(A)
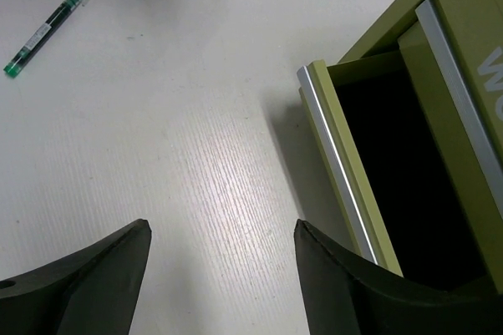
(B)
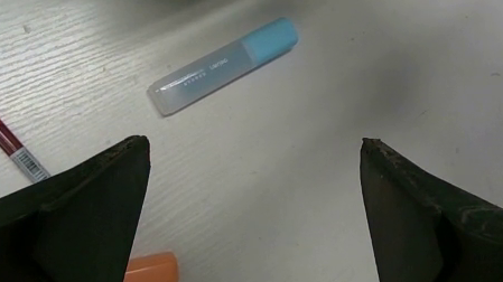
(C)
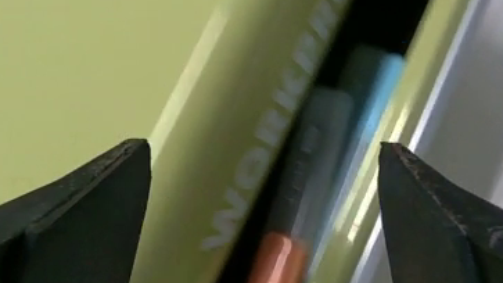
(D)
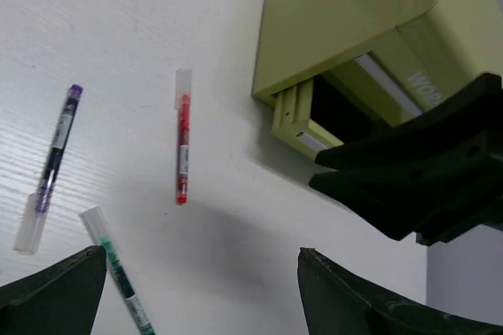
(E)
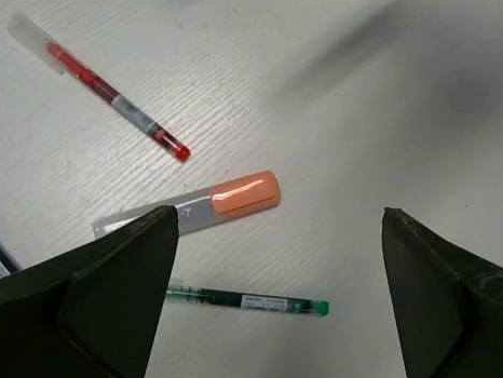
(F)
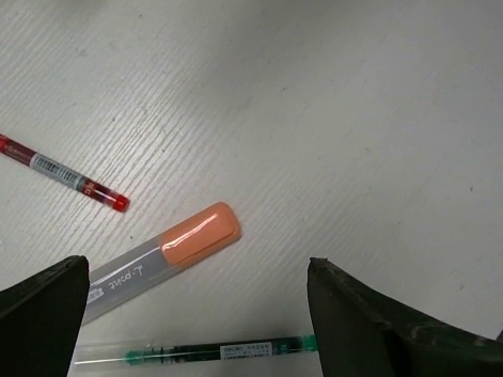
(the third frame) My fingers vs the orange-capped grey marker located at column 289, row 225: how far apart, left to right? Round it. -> right by 1 cm
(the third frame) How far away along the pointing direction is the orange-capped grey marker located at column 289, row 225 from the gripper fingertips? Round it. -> 3 cm
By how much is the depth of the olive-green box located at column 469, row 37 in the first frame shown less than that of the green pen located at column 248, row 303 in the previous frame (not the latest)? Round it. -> 7 cm
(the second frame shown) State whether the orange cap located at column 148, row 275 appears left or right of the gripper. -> left
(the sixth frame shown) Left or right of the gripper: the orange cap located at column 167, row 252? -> left
